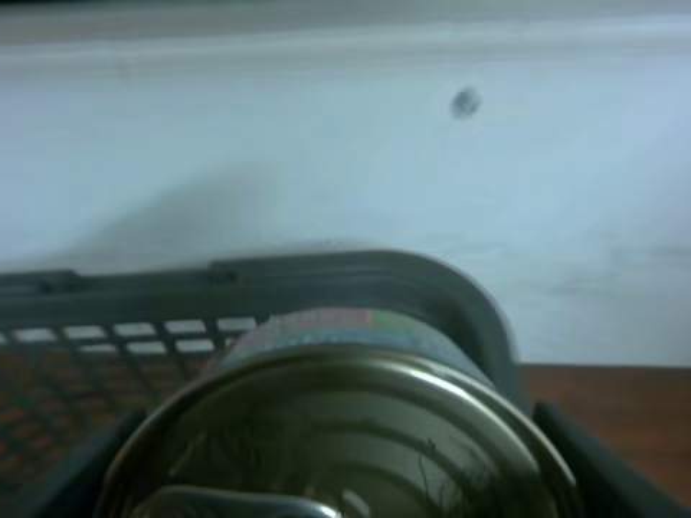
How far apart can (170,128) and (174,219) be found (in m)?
0.10

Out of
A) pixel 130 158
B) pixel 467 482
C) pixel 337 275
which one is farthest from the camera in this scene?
pixel 130 158

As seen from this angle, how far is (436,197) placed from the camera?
389 mm

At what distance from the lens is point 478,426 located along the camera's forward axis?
73 mm

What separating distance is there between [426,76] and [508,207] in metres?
0.14

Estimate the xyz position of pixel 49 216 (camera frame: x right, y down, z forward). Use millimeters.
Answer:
(-277, -40, 433)

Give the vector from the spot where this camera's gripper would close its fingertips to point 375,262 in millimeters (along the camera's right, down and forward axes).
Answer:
(20, -32, 203)

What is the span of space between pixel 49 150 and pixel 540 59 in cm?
38.1

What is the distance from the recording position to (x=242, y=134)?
0.36 m

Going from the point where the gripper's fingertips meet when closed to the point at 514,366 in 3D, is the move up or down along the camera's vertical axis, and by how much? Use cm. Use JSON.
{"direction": "down", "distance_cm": 2.0}

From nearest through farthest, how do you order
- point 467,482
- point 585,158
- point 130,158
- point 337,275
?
1. point 467,482
2. point 337,275
3. point 585,158
4. point 130,158

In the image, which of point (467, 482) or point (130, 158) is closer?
point (467, 482)

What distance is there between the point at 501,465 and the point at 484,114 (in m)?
0.30

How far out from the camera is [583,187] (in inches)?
14.55

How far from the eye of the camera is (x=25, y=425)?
0.40 metres

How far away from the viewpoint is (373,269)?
0.29m

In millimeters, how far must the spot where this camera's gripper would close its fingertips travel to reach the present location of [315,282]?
203

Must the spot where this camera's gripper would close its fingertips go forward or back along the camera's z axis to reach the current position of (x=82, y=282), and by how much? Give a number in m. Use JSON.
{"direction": "forward", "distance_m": 0.211}

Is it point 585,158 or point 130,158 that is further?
point 130,158

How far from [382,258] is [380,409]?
22.8cm

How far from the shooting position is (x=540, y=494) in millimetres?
69

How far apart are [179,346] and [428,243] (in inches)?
8.99

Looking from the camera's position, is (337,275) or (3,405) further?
(3,405)

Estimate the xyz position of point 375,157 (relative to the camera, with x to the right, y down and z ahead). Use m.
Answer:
(0.023, -0.079, 0.366)

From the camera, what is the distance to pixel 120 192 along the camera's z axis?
0.41 metres

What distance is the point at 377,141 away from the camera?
0.35 meters

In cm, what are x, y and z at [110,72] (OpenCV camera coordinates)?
(-17.0, -13.5, 33.4)
